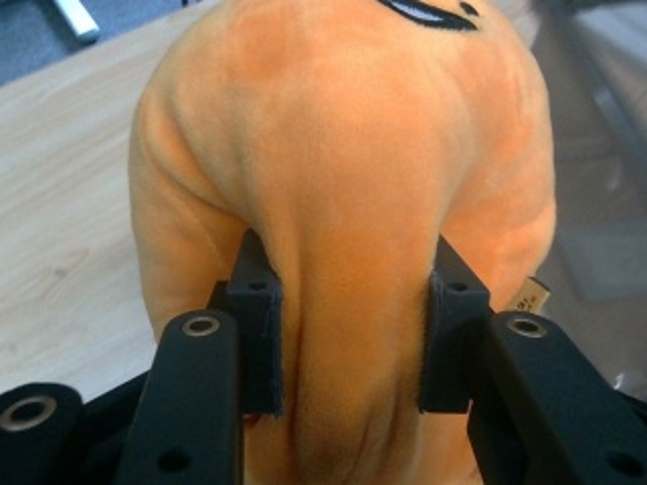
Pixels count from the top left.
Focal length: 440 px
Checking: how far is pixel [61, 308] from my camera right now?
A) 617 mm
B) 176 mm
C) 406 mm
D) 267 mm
D
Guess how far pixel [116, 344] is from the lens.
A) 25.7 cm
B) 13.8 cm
A
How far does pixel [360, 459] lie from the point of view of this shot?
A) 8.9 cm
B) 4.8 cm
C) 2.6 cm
A
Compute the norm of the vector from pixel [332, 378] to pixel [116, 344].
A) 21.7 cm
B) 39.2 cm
A
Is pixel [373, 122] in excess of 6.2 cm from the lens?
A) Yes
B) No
A
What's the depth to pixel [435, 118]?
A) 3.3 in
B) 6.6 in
A
